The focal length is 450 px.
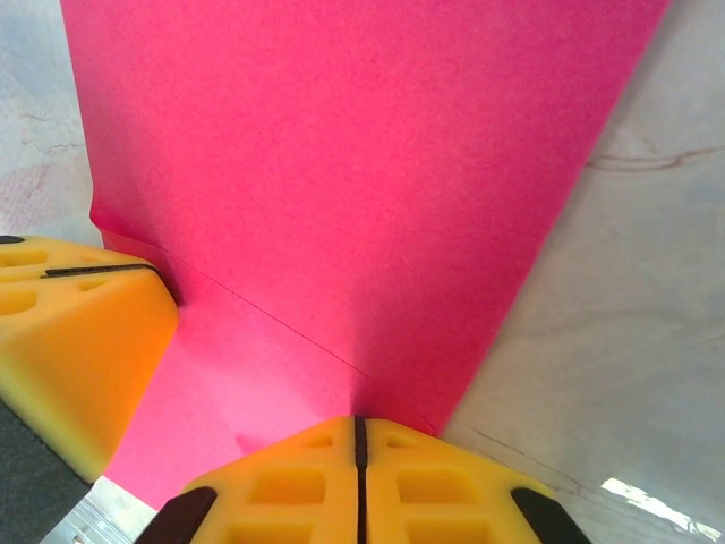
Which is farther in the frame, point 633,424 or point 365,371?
point 365,371

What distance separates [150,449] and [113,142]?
0.12 metres

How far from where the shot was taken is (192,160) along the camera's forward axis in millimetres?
83

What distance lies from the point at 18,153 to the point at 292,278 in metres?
0.09

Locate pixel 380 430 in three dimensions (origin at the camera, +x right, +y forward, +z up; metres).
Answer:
(0.004, 0.082, -0.029)

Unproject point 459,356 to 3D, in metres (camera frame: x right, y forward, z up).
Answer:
(0.016, 0.071, -0.013)

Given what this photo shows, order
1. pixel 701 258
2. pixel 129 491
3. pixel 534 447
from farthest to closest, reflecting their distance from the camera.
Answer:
pixel 129 491
pixel 534 447
pixel 701 258

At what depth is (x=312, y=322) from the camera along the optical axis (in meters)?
0.09

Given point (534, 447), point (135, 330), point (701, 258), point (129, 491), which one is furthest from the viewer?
point (129, 491)

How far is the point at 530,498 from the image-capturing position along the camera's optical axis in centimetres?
6.0

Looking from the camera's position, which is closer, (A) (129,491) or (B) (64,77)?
(B) (64,77)

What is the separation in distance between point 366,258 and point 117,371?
5.6 centimetres

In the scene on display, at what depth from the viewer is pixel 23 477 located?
0.254 ft

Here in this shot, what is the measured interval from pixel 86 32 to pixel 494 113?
0.253 feet

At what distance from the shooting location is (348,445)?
0.08 m

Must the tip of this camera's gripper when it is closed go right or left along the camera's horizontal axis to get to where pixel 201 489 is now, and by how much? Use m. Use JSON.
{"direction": "left", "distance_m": 0.024}

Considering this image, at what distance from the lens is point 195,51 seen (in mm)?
71

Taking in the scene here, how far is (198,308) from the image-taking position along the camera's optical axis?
103mm

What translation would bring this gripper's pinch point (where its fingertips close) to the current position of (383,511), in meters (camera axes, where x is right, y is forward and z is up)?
(0.002, -0.035, 0.004)

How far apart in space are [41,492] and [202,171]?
2.58 inches

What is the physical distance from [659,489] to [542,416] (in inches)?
0.72

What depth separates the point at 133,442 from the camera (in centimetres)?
17.2

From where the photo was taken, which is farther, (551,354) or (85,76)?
(85,76)

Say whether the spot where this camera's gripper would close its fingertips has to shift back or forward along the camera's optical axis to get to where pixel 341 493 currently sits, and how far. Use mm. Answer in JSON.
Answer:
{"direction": "back", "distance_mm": 31}

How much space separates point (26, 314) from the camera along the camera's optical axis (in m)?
0.08

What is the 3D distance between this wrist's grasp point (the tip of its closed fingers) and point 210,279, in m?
0.05

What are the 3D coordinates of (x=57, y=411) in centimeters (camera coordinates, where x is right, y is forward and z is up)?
(-5.3, 7.7, -2.4)
